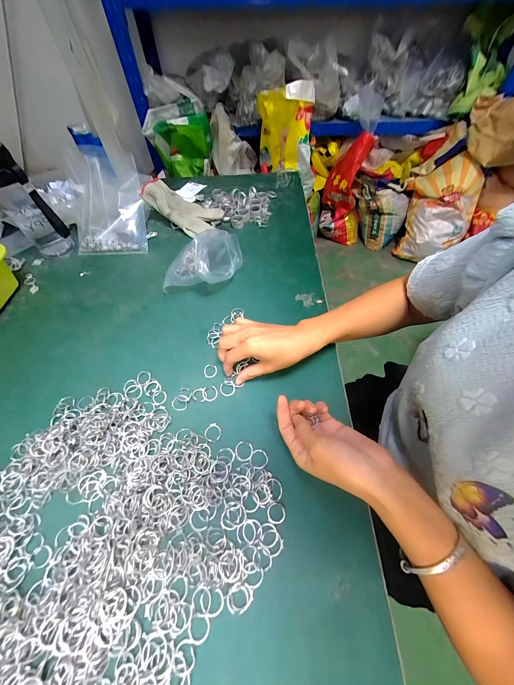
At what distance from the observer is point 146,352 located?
1.280 ft

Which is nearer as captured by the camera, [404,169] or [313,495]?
[313,495]

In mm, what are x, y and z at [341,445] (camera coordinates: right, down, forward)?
(81, 98, 236)

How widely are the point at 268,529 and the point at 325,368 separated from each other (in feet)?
0.682

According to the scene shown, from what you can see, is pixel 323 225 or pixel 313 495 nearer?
pixel 313 495

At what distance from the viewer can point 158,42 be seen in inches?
46.52

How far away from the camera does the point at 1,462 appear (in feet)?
1.018

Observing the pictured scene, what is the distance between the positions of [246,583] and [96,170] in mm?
711

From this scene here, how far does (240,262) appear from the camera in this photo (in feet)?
1.515

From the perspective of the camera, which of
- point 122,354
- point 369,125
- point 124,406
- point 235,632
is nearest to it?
point 235,632

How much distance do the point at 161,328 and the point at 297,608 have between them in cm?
38.2

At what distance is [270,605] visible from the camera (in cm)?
22.9

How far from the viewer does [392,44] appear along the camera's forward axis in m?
1.170

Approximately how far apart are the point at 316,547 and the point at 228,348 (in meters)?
0.240

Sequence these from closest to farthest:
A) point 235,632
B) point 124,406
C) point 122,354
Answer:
point 235,632, point 124,406, point 122,354

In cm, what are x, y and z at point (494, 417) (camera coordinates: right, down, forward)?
(18.2, 5.8, 18.9)

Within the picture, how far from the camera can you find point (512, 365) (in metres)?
0.188

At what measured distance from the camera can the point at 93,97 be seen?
50.3 centimetres

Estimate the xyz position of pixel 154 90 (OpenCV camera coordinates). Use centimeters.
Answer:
(-52.2, -128.7, 125.6)

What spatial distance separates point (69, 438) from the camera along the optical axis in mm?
298

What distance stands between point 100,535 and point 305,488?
22.2cm

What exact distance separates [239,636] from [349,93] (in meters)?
2.069
